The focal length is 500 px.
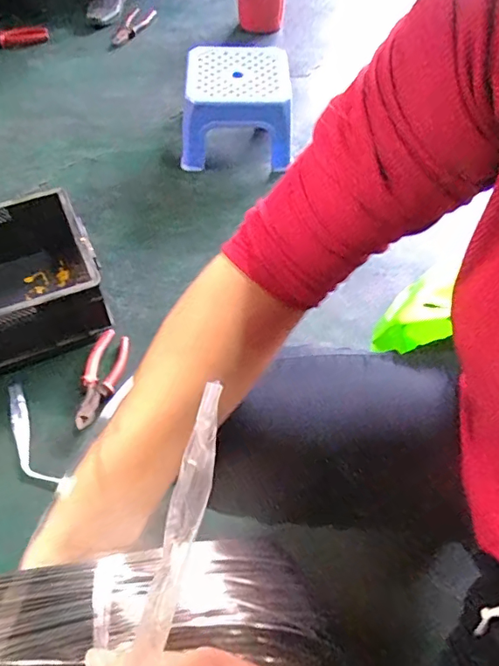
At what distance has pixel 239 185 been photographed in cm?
102.9

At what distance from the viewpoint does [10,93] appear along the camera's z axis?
1.060 meters

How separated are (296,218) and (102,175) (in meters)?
0.846

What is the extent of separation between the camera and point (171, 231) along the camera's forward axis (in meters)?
0.966

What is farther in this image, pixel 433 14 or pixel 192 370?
pixel 192 370

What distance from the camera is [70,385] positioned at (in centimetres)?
76.6

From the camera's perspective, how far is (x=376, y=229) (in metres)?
0.264

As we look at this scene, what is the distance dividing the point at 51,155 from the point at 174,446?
2.969 feet

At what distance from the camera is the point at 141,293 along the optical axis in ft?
2.848

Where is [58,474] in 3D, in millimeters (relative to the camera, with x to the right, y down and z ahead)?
(-266, 196, 686)

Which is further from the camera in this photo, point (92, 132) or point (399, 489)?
point (92, 132)

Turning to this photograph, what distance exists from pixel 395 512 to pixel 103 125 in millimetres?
1031

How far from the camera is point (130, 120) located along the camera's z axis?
3.798 feet

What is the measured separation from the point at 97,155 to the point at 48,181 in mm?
120

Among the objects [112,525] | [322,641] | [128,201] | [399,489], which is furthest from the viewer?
[128,201]

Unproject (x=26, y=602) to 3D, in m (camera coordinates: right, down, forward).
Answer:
(-0.122, 0.147, 0.271)

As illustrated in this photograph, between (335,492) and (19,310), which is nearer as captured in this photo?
(335,492)

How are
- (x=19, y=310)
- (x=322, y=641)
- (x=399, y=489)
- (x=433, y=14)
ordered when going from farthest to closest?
(x=19, y=310), (x=399, y=489), (x=322, y=641), (x=433, y=14)

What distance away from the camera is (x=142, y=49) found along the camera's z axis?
136.1 cm

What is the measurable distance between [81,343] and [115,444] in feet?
1.704

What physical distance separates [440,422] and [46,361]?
0.588 meters

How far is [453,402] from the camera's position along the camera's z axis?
0.451 metres

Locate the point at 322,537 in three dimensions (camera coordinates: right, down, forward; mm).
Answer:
(63, 179, 435)
